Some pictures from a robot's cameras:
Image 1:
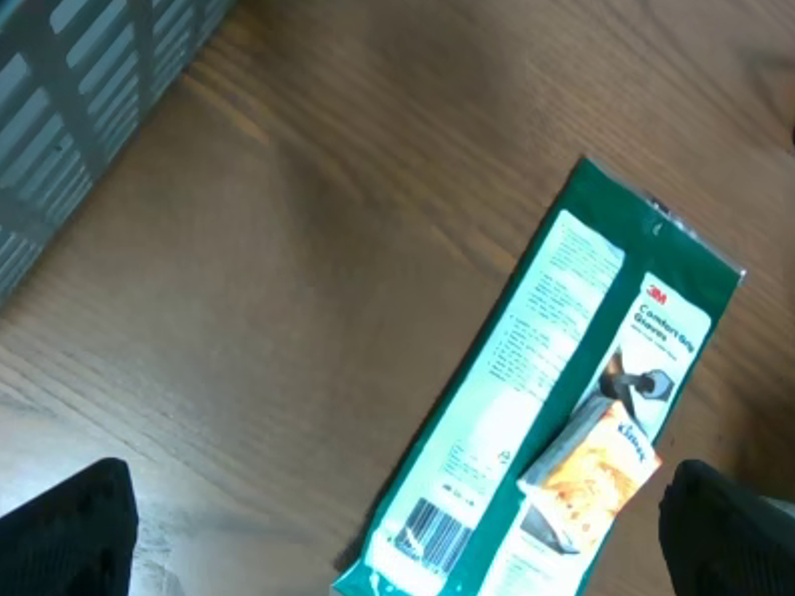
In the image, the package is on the right.
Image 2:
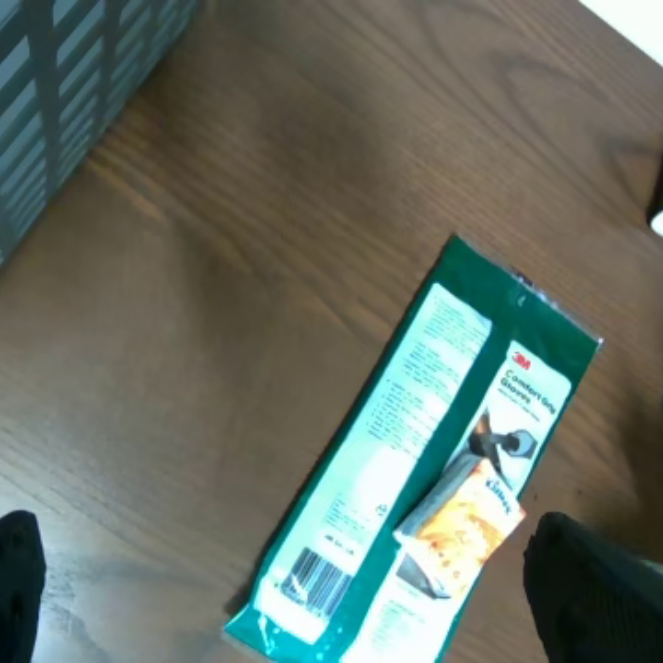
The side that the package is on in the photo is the right.
